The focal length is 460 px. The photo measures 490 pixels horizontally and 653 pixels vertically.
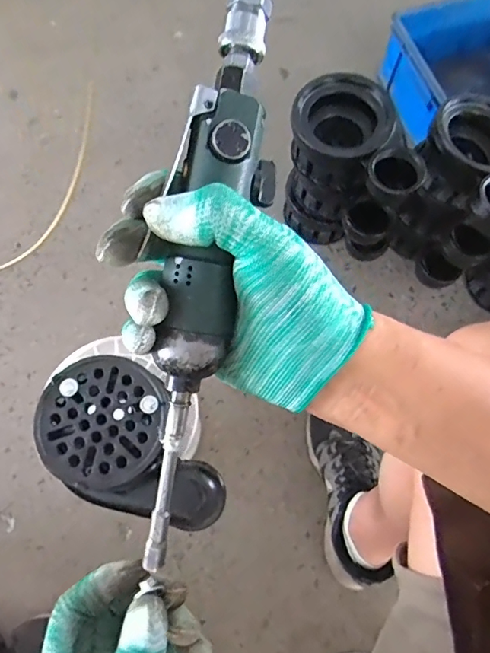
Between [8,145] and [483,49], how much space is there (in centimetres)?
104.3

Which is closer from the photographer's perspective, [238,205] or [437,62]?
[238,205]

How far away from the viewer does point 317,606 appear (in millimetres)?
704

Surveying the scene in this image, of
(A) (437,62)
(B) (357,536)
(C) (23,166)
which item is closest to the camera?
(B) (357,536)

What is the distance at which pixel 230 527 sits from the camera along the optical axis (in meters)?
0.734

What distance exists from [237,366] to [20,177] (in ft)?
2.759

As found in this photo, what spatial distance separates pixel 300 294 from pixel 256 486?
60.1 cm

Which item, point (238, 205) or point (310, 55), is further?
point (310, 55)

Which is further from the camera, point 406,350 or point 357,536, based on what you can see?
point 357,536

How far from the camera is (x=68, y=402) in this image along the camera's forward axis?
48.4cm

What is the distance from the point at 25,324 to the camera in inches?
31.74

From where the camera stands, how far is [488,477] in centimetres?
25.4

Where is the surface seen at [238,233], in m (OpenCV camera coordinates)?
(-0.003, -0.042, 0.208)

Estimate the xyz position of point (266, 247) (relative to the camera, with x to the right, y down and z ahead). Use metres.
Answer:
(0.010, -0.036, 0.211)

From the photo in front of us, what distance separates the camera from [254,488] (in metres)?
0.752

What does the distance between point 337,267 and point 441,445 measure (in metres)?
0.676

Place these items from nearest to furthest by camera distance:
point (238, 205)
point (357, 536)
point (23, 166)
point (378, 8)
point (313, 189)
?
point (238, 205) → point (357, 536) → point (313, 189) → point (23, 166) → point (378, 8)

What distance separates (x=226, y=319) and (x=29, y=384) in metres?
0.658

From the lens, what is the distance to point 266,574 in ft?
2.362

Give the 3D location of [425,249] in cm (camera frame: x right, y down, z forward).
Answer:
(31.4, -13.4, 80.2)

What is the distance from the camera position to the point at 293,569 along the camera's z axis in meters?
0.723

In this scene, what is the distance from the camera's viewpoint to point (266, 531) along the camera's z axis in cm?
73.6

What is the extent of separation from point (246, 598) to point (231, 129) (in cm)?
70.4
